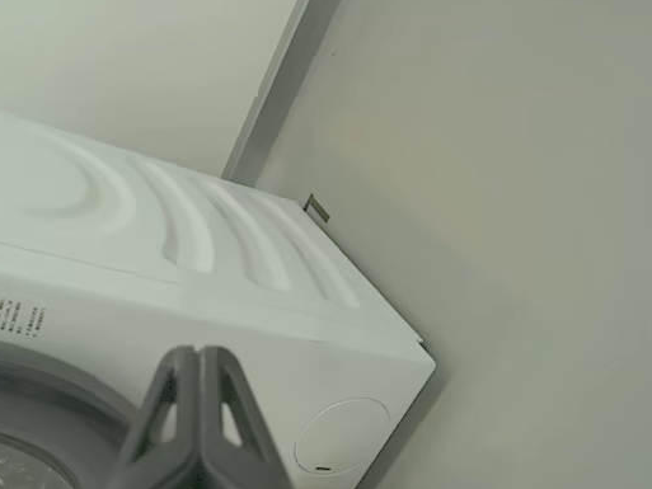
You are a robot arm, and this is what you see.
If I'm looking through this camera, how far away is point (9, 372) in centimeters? Leave out the unit. 42.5
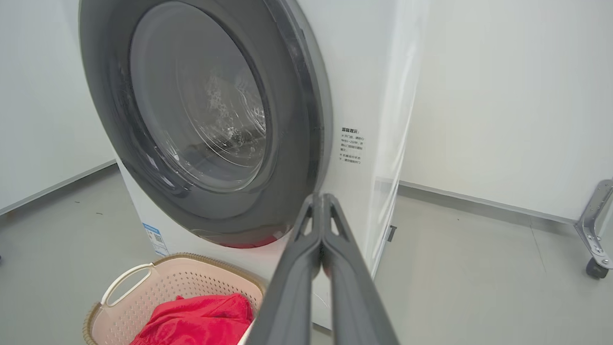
If I'm looking through this camera, how far away is point (595, 299) in centimeters? Leave out the unit. 56.8
